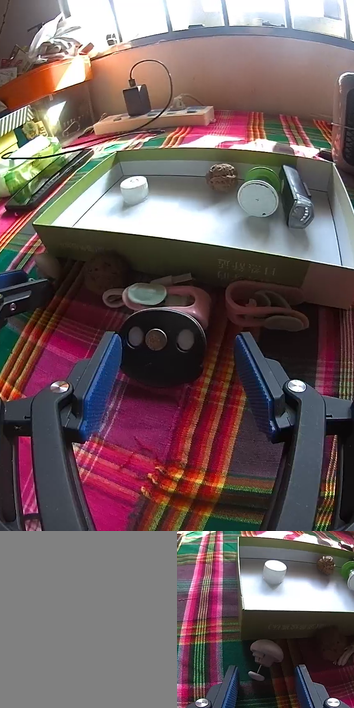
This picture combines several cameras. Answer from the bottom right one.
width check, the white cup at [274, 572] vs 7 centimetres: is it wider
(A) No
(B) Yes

A

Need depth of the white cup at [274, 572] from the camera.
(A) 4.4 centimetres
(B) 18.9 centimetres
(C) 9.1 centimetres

B

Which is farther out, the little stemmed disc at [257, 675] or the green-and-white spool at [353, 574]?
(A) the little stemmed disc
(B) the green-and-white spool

B

